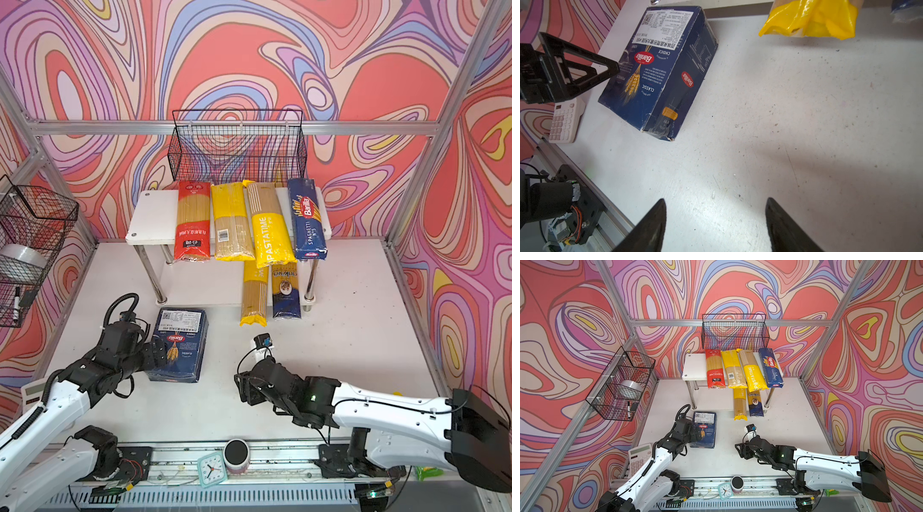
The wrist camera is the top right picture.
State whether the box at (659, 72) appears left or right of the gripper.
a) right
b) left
b
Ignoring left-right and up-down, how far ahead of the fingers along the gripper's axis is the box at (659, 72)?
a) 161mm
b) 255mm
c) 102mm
a
